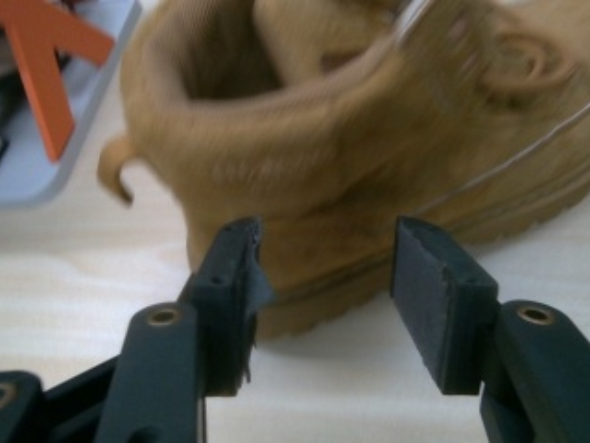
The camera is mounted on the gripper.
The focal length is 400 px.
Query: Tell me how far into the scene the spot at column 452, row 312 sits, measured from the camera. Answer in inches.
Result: 3 inches.
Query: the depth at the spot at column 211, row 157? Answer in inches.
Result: 4 inches.
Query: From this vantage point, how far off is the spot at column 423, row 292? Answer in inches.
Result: 3 inches.
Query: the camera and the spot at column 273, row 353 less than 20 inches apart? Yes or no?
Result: Yes.
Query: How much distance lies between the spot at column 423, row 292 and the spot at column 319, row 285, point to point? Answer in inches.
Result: 3 inches.
